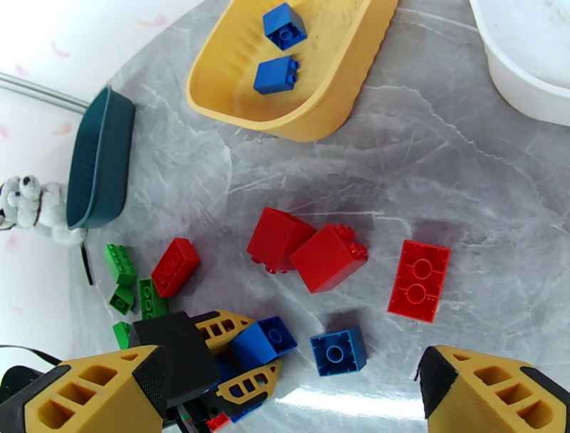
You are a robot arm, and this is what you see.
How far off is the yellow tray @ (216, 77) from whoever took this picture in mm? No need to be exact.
Somewhere near 276mm.
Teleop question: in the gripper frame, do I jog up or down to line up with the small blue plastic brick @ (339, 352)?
To aim directly at the small blue plastic brick @ (339, 352), the end effector must shift, in its own frame, down.
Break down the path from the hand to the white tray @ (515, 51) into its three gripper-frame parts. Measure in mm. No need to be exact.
The move is 182mm right, 134mm up and 146mm forward.
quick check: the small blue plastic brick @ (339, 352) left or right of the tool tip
Right, as far as I can tell.
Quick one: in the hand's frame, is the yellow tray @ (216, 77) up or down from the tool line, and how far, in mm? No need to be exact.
The up/down move of the end effector in its own frame that lines it up with the yellow tray @ (216, 77) is 86mm up.
